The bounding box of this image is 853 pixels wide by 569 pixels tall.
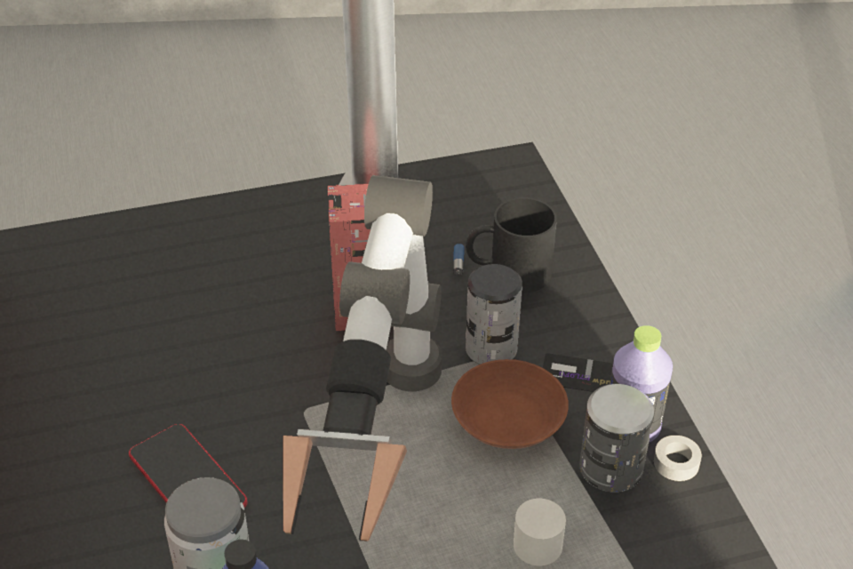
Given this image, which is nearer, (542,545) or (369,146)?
(542,545)

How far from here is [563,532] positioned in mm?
1389

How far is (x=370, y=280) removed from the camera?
1.293 m

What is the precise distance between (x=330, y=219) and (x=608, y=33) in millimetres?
2382

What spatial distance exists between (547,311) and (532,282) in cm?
4.6

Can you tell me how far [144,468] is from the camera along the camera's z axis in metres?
1.490

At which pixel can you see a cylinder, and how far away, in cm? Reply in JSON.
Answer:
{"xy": [539, 532], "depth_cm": 137.5}

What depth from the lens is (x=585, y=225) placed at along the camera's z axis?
3.101 metres

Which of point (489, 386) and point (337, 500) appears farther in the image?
point (489, 386)

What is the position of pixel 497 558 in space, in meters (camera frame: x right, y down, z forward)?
(0.078, 0.301, 1.408)

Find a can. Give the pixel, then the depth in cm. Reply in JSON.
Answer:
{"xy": [493, 313], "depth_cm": 155.4}

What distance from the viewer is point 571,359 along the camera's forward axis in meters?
1.632

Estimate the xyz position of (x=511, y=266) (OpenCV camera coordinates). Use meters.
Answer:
(0.112, -0.024, 1.698)

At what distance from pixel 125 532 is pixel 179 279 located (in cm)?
42.0

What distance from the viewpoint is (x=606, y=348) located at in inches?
64.87

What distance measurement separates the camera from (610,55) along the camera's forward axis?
3.658 meters

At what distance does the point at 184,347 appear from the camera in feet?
5.402

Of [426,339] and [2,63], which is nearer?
[426,339]

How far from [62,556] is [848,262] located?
7.032ft
